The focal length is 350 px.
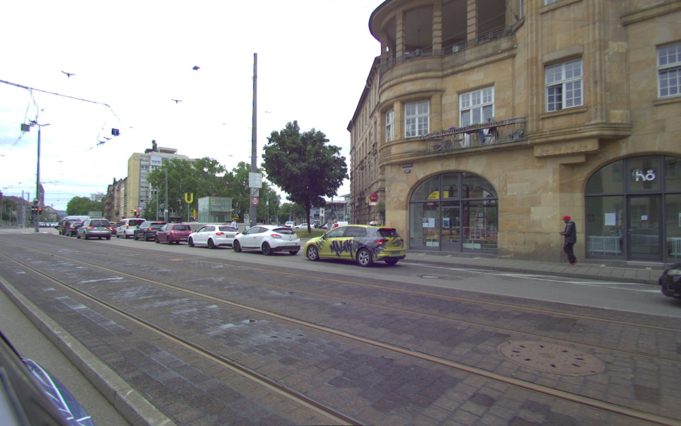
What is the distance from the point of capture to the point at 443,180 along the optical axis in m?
20.5

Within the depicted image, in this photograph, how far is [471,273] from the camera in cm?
1094

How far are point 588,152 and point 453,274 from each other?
295 inches

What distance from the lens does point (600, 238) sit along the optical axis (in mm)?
13081

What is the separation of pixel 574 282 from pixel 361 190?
34.7 metres

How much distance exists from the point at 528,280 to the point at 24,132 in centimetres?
2145

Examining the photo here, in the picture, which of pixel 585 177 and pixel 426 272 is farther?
pixel 585 177

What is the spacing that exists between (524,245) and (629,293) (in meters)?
6.33

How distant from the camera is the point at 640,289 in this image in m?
8.30

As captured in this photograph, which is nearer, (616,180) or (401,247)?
(401,247)

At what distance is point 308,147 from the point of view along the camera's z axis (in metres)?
36.0

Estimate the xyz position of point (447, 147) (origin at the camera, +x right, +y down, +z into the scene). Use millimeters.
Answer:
(5231, -2922, 16424)

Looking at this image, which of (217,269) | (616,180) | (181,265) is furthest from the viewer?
(616,180)

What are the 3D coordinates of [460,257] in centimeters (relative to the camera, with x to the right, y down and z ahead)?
(545, 192, 1540)

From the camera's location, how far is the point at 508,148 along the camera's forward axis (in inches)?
570

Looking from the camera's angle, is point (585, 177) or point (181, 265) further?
point (585, 177)

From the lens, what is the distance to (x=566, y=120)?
12.9 metres

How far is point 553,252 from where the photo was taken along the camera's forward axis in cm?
1335

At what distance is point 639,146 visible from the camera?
12081mm

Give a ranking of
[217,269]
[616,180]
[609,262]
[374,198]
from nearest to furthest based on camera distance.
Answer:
1. [217,269]
2. [609,262]
3. [616,180]
4. [374,198]

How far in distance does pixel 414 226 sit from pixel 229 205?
2943cm

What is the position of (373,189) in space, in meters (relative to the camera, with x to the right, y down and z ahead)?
(3.69, -2.06, 34.07)

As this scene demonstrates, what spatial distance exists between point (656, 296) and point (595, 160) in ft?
23.3
